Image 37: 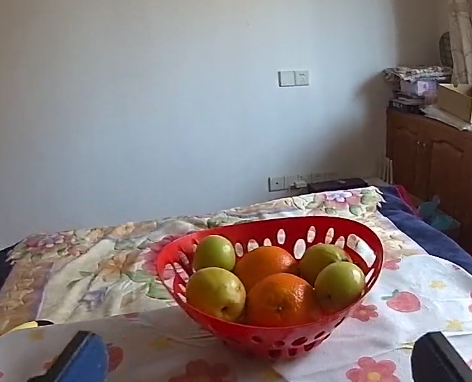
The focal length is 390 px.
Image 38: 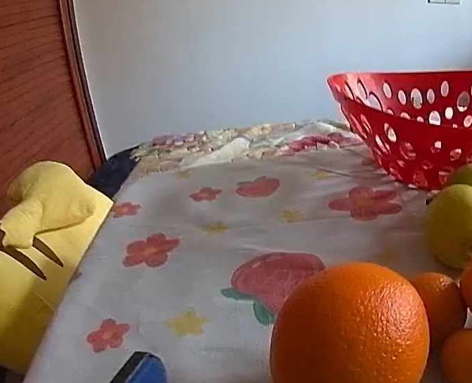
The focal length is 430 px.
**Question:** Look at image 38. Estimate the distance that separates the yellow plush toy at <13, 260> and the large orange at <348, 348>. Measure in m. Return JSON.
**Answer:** {"value_m": 0.50}

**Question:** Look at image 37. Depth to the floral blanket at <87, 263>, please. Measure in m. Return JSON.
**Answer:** {"value_m": 1.14}

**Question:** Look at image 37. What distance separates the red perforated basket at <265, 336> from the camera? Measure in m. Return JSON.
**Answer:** {"value_m": 0.32}

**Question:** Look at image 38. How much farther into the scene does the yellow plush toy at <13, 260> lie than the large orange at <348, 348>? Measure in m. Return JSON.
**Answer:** {"value_m": 0.35}

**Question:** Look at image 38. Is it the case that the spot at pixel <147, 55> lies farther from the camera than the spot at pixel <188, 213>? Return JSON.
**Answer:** {"value": true}

